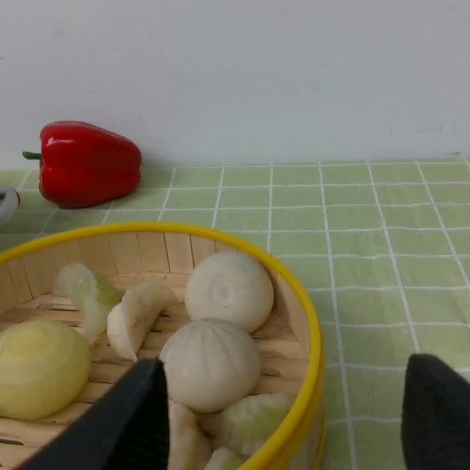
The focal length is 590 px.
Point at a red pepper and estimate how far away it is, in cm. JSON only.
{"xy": [91, 158], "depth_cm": 51.5}
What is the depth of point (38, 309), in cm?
38.0
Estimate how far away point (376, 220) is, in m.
0.502
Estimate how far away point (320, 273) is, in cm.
44.1
